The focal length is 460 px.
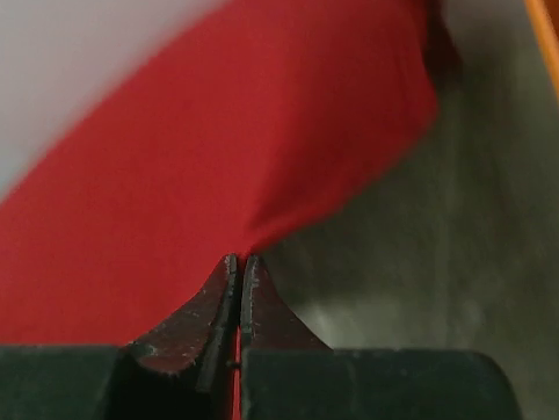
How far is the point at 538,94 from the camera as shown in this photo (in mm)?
460

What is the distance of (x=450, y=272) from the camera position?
43.9cm

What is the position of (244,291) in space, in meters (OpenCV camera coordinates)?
(-0.009, 0.020, 0.114)

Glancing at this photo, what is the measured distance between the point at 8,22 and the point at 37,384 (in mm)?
538

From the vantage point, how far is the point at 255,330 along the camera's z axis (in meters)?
0.087

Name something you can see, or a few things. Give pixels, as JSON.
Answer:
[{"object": "cloth", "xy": [227, 131]}]

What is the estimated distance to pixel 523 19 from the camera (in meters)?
0.458

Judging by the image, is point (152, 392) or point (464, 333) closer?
point (152, 392)

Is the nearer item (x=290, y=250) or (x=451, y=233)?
(x=451, y=233)

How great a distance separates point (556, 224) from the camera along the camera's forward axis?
40.4 centimetres

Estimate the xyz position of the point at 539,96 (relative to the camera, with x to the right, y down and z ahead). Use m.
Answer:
(0.257, -0.112, 0.458)

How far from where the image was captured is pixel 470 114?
496 millimetres

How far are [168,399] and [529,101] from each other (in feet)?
1.667

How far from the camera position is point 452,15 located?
0.457 meters

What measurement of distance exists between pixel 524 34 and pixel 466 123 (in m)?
0.104

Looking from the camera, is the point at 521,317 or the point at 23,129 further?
the point at 23,129

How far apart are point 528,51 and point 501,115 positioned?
0.078 metres

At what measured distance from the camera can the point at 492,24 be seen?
46.6 centimetres
